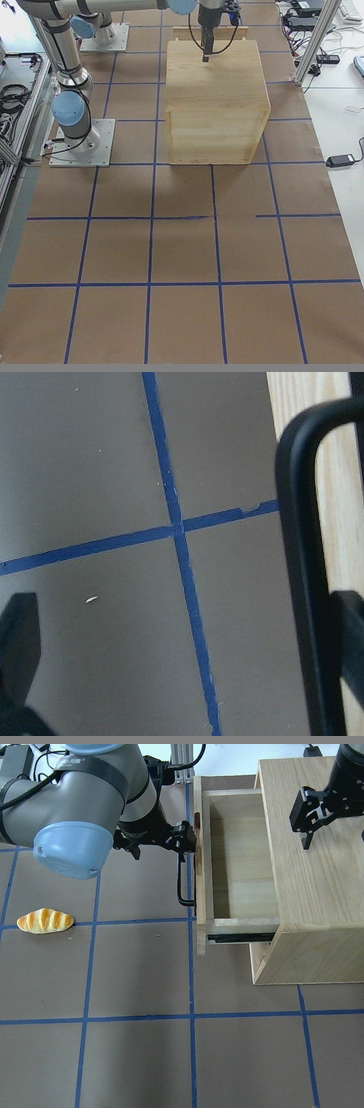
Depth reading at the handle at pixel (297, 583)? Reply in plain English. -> The image puts the handle at pixel (297, 583) at a depth of 5.5 inches.
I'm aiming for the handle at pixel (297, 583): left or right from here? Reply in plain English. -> The handle at pixel (297, 583) is positioned to the gripper's right.
